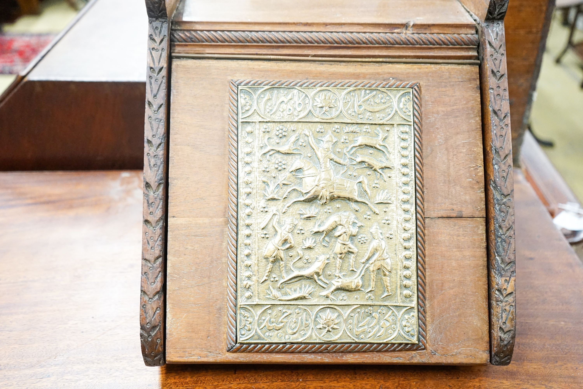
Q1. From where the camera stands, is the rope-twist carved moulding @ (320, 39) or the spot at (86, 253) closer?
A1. The rope-twist carved moulding @ (320, 39) is closest.

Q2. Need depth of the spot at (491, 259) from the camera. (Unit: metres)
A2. It's roughly 0.61 metres from the lens.

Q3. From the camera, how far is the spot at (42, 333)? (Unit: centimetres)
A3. Looks like 66 centimetres.

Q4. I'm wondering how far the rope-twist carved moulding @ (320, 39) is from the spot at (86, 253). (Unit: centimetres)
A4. They're about 37 centimetres apart.

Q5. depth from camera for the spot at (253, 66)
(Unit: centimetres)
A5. Close to 64 centimetres.

